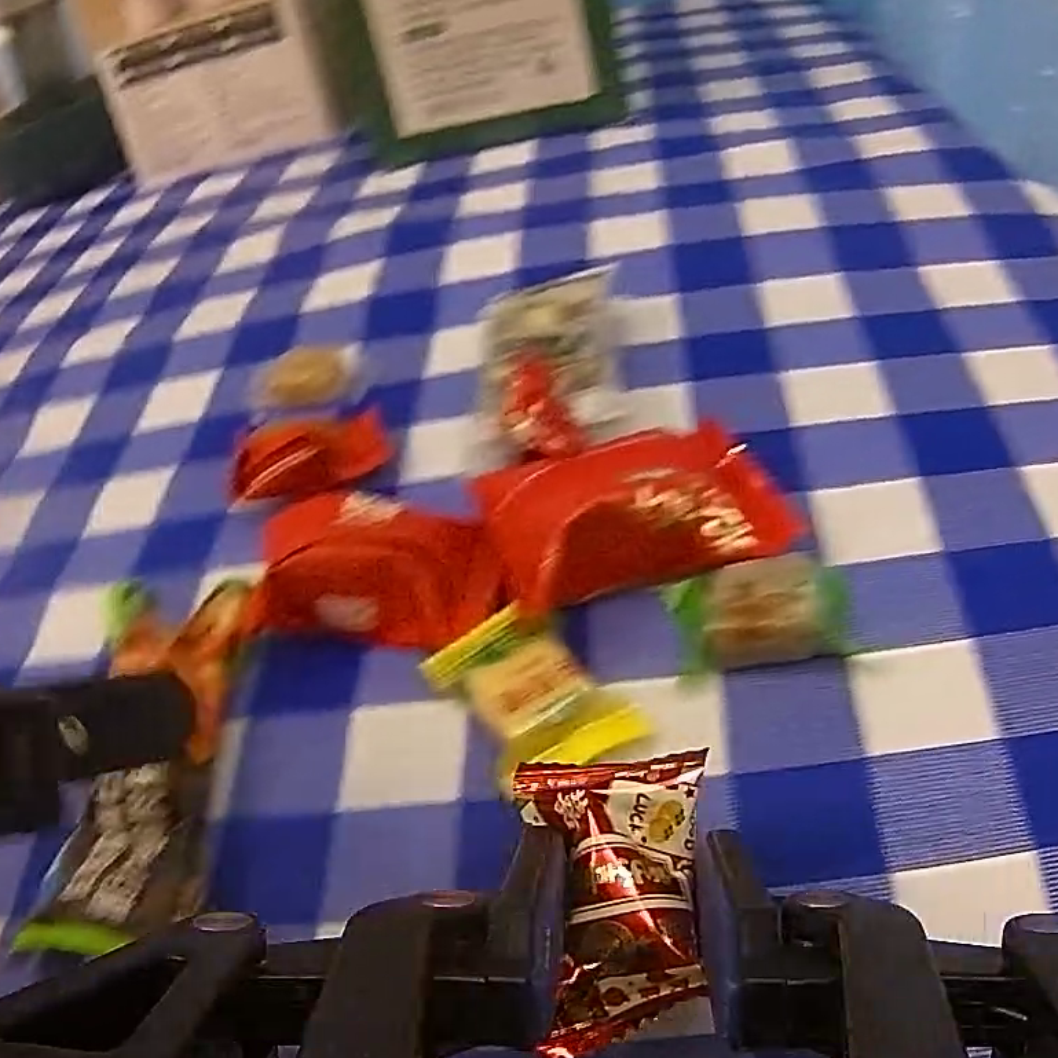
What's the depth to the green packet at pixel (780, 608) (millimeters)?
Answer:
roughly 215mm
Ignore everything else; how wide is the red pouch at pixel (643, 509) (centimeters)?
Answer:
roughly 3.4cm
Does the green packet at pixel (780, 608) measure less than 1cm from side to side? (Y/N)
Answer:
N
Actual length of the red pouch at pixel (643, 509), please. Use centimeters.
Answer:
roughly 6.6cm
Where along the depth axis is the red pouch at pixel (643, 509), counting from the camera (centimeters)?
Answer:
roughly 22.7cm
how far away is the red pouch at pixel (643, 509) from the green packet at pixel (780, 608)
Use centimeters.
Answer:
roughly 3.8cm
